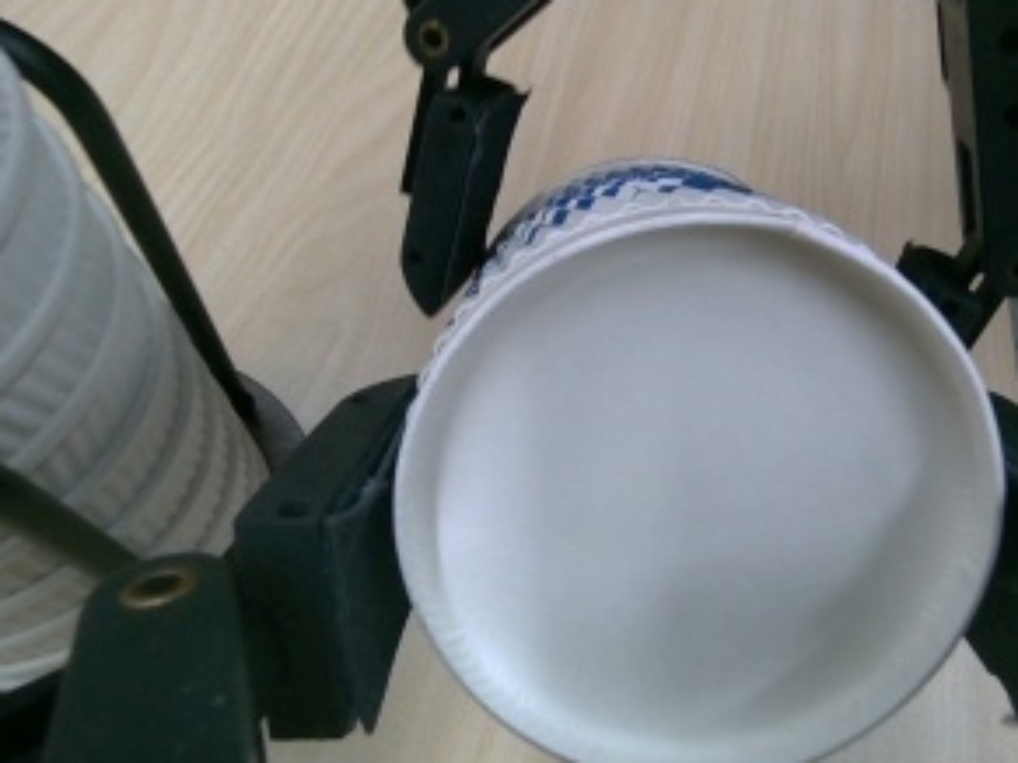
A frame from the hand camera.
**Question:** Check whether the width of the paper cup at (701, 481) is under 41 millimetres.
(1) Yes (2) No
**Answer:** (2) No

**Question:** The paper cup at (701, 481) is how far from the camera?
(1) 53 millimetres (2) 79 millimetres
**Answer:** (2) 79 millimetres

